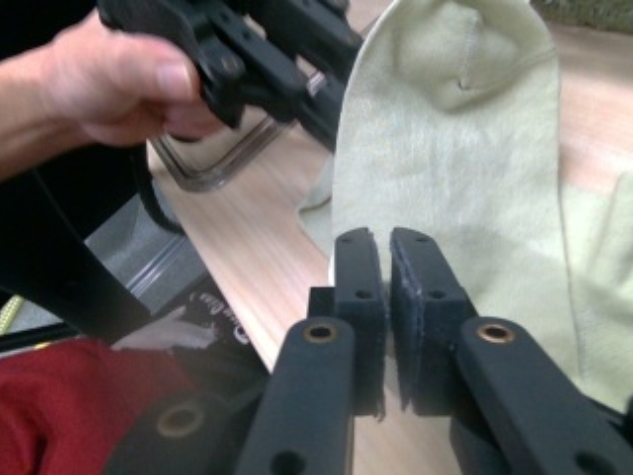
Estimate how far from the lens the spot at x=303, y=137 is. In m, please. 0.242 meters.
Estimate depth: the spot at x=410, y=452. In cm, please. 12.7 centimeters.
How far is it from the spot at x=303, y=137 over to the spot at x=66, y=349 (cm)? 20.6 centimeters.
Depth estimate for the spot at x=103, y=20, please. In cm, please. 16.4 centimeters.
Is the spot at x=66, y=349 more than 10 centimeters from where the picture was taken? Yes.
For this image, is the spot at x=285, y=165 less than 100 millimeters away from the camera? No.
